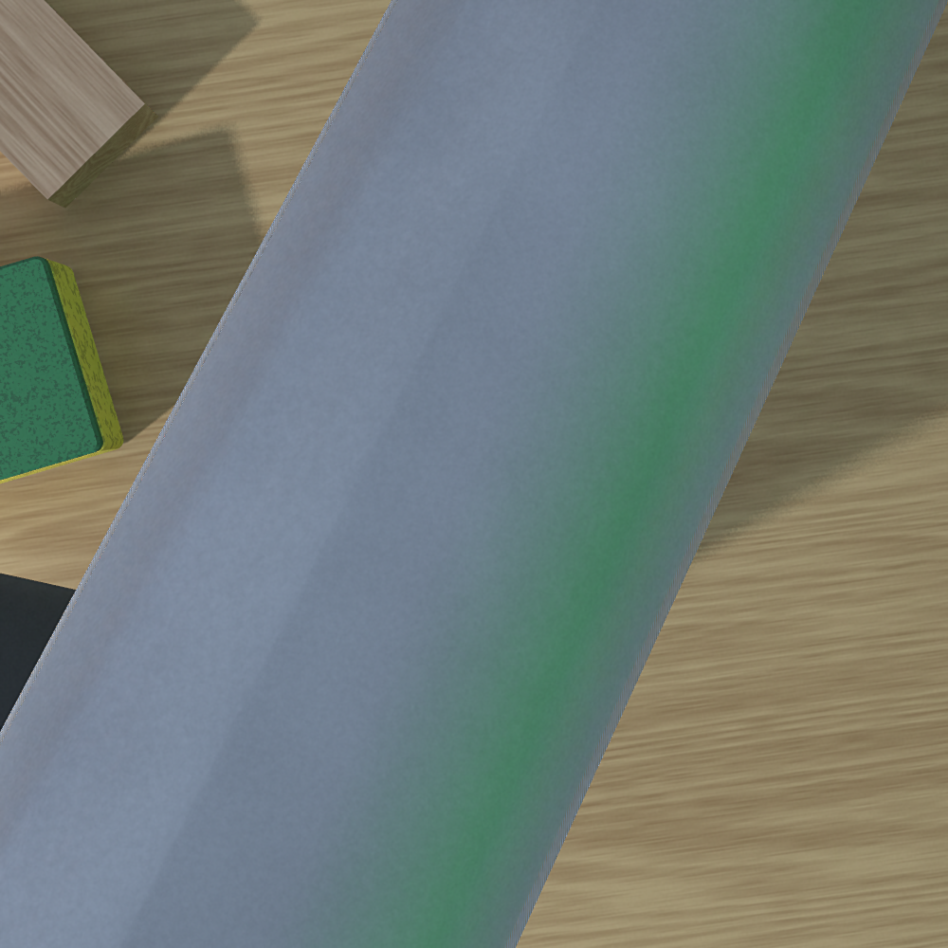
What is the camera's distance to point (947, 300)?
0.577m

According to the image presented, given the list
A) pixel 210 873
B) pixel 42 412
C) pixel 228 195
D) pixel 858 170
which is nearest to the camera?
pixel 210 873

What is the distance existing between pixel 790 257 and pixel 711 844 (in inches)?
15.50

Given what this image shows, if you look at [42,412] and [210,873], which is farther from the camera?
[42,412]

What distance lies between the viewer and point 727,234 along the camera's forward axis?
0.703 ft

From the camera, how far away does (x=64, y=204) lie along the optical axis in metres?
0.571

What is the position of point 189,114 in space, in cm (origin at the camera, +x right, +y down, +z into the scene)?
(-9.5, -12.0, 57.4)

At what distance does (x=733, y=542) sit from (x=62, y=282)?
23.7 centimetres

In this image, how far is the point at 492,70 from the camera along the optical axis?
21.3cm

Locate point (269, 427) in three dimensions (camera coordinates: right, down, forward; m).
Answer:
(-0.024, -0.006, 0.205)

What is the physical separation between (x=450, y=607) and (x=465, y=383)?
26 mm

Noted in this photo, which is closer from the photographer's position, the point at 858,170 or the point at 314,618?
the point at 314,618

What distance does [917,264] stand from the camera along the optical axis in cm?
57.6

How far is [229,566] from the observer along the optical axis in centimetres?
20.0

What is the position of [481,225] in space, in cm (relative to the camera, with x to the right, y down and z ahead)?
(0.1, -3.0, 20.6)

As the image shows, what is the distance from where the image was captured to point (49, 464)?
0.541m

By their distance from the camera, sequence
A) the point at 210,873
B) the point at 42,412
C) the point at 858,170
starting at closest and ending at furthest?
the point at 210,873 → the point at 858,170 → the point at 42,412

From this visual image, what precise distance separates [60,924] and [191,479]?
0.177 feet

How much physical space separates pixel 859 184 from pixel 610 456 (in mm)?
64

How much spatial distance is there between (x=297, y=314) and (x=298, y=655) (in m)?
0.043

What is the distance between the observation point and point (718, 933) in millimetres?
586

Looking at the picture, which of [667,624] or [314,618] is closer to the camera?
[314,618]

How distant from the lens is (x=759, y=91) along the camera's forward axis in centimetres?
21.6
